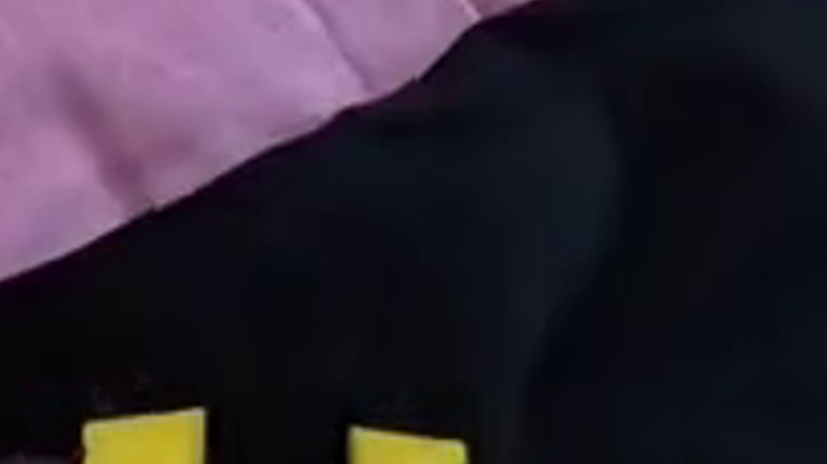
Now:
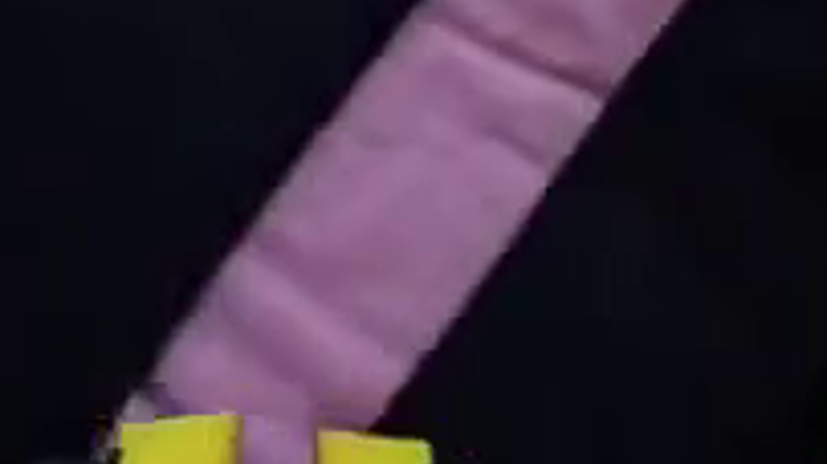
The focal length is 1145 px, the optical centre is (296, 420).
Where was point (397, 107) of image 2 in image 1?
out of view
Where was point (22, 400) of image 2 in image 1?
out of view
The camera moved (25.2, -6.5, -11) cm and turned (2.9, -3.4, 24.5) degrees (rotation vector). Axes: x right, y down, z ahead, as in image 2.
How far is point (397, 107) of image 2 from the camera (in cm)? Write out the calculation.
Same point in image 1: out of view, so can't triangulate
Depth ≈ 36.6 cm
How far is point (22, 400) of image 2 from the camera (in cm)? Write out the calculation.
Same point in image 1: out of view, so can't triangulate
Depth ≈ 33.7 cm
